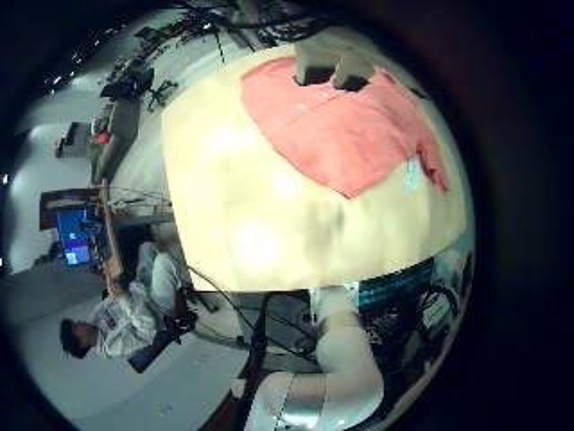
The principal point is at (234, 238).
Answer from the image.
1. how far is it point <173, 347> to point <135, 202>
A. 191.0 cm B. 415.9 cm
A. 191.0 cm
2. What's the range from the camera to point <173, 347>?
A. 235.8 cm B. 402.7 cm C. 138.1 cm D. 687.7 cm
C. 138.1 cm
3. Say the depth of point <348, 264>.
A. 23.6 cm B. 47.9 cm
A. 23.6 cm
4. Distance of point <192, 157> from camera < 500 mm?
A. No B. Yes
B. Yes
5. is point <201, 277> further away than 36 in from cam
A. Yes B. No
B. No
